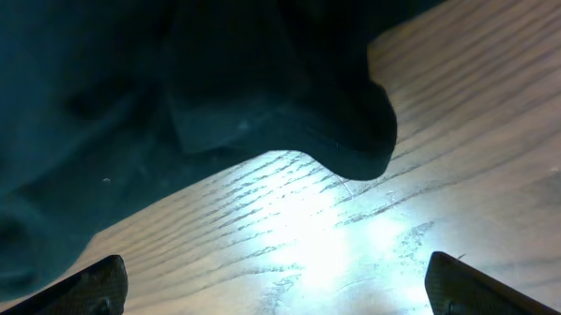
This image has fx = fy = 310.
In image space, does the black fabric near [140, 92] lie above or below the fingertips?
above
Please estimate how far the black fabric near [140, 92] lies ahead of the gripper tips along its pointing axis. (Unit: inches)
2.8 inches
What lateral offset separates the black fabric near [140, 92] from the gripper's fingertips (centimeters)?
left by 6.3 centimeters
